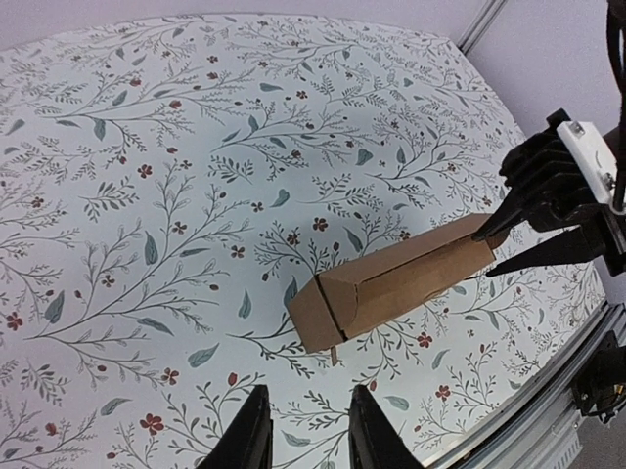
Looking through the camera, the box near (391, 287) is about 9.3 in away.
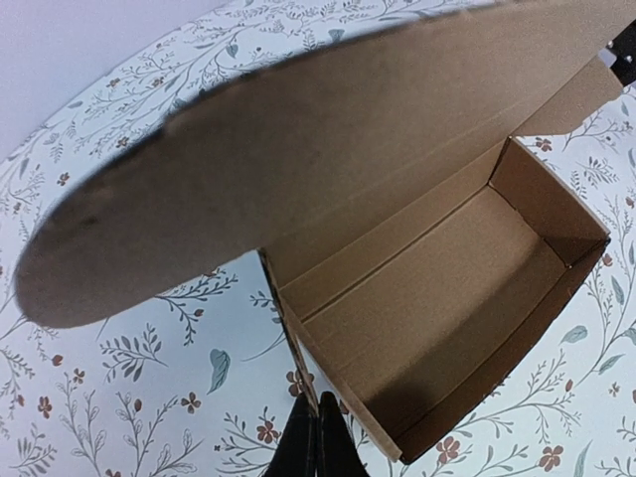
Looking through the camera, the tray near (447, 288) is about 7.9 in away.
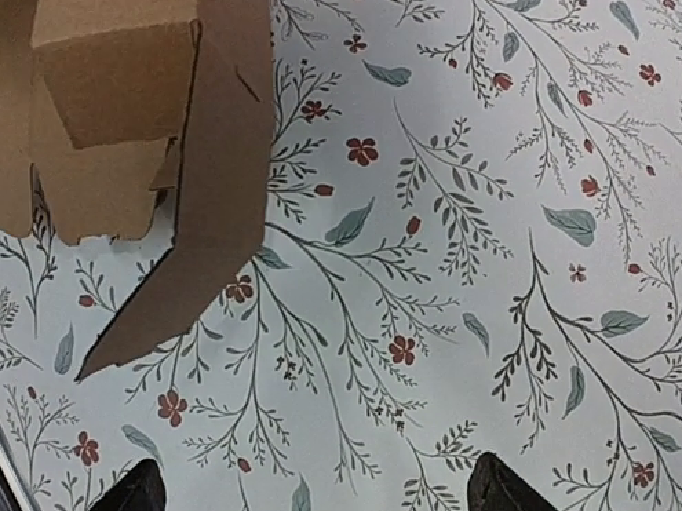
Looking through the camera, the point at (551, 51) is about 9.8 in away.
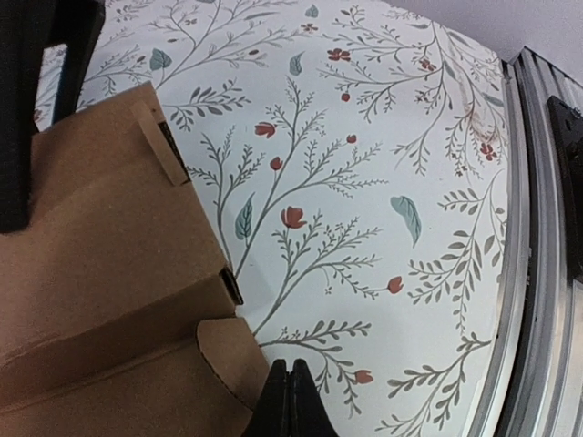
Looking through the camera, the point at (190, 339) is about 4.3 in away.
